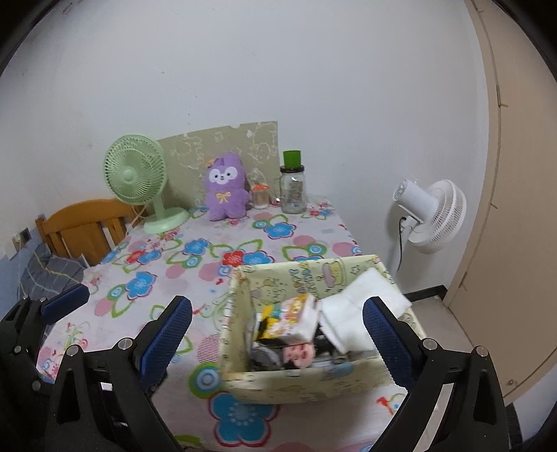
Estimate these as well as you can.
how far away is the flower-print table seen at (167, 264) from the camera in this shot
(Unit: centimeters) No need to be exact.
It's about 46 cm away.
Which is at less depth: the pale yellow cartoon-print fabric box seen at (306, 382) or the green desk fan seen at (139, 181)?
The pale yellow cartoon-print fabric box is closer.
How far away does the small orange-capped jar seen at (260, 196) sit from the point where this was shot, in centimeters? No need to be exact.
Close to 68 cm.
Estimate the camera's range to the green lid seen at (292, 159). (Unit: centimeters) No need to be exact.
Close to 57 cm.
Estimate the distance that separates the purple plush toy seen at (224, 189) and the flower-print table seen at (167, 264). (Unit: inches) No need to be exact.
That's roughly 11 in.
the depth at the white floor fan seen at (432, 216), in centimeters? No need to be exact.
Estimated at 59 cm.
